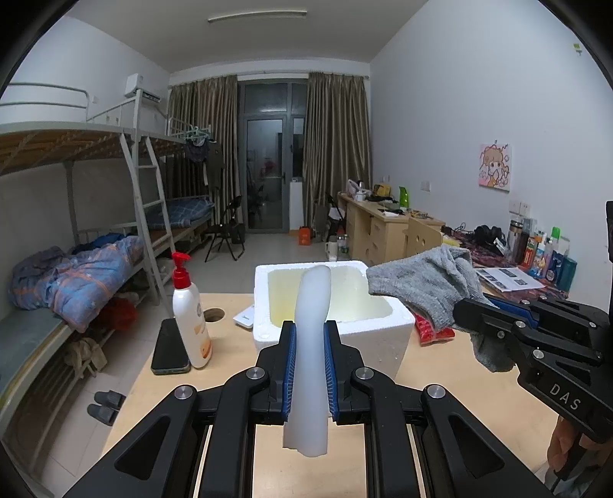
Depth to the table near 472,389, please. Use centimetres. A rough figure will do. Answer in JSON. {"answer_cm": 29}
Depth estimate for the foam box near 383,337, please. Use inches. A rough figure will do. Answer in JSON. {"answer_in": 9}
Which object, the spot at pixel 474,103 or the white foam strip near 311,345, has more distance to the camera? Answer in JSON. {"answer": "spot at pixel 474,103"}
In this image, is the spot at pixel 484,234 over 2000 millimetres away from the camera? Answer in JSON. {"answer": false}
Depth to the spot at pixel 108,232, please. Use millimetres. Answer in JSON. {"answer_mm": 1507}
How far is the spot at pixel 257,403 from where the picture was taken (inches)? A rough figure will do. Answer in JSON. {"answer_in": 3}
